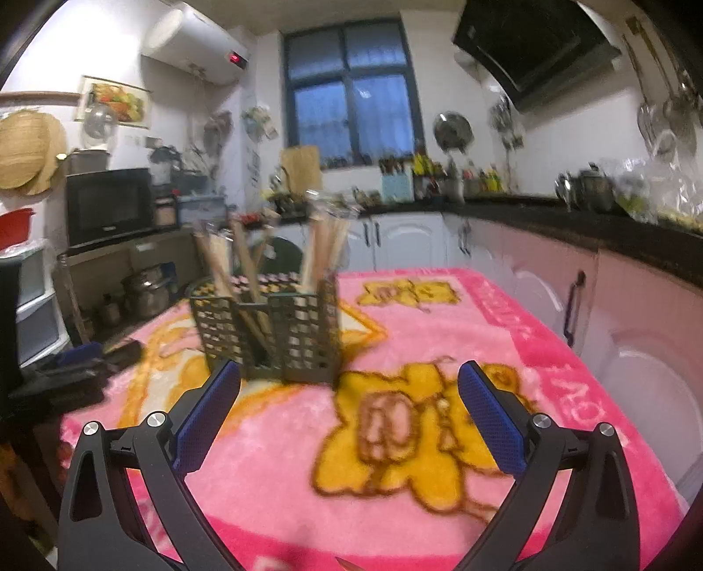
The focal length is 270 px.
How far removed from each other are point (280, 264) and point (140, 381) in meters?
0.276

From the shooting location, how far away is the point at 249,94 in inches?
67.26

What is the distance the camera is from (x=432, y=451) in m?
0.181

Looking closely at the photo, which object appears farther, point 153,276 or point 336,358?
point 153,276

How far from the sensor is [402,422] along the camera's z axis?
22.0 cm

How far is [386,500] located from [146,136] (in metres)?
1.895

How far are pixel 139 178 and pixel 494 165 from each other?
2.102 meters

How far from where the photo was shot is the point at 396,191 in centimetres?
187.7

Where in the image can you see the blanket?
(440,343)

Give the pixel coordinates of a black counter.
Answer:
(615, 246)

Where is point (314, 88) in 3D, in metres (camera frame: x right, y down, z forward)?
(-0.306, -1.780, 1.896)

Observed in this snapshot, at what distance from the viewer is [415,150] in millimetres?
1849

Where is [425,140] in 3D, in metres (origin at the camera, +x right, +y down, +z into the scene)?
(0.577, -1.121, 1.768)

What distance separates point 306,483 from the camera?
0.163 meters

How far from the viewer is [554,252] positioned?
0.382 metres

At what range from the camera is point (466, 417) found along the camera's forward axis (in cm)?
21.1

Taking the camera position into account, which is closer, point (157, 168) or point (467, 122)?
point (157, 168)

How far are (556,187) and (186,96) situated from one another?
7.432ft

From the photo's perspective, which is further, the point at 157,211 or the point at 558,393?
the point at 157,211
